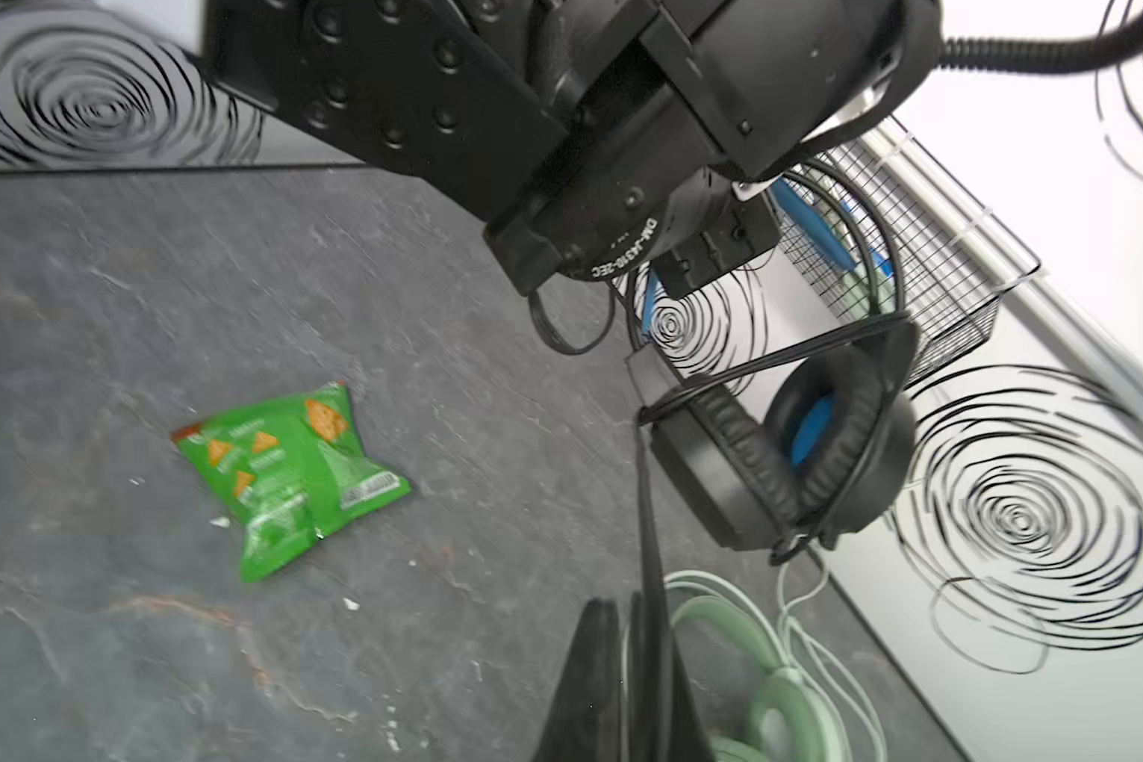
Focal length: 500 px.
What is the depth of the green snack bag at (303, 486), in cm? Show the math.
Actual size ≈ 12.1 cm
Edge pixels: (261, 402), (328, 535)
Size in pixels = sqrt((328 - 261)^2 + (535 - 402)^2) = 149 px
Distance = focal length * actual size / size in pixels = 500 * 12.1 / 149 = 40.6 cm
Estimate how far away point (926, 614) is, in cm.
67.7
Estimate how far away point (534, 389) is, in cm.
63.0
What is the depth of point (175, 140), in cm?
58.1
